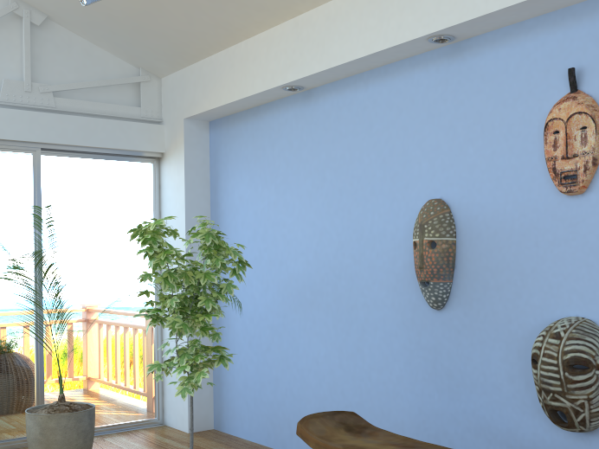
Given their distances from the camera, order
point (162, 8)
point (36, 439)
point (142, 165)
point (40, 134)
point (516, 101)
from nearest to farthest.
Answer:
point (516, 101) → point (36, 439) → point (162, 8) → point (40, 134) → point (142, 165)

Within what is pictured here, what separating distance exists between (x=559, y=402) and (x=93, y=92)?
155 inches

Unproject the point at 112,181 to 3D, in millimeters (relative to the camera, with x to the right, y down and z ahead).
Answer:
(-1329, -306, 5582)

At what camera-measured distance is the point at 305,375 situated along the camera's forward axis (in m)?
4.55

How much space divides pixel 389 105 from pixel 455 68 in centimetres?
48

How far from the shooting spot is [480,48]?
349cm

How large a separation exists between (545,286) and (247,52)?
2.47 m

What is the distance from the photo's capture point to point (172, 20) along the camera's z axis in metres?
4.84

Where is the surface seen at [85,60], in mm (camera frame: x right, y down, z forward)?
(-1489, -1136, 5495)

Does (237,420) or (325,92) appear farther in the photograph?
(237,420)

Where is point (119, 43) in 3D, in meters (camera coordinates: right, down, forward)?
(-1.23, -1.24, 5.39)

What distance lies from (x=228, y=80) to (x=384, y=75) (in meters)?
1.29

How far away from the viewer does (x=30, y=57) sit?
528cm

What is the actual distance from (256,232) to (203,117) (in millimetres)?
959

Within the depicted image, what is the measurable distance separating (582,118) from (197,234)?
5.71 feet

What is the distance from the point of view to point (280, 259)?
4.80 m

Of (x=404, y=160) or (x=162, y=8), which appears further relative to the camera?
(x=162, y=8)

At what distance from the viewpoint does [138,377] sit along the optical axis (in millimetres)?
5608

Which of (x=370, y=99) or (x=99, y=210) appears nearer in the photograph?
(x=370, y=99)

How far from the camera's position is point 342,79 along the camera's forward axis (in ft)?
14.2

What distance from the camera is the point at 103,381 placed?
5.46 m

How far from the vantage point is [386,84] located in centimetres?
401

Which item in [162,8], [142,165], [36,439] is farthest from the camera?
[142,165]
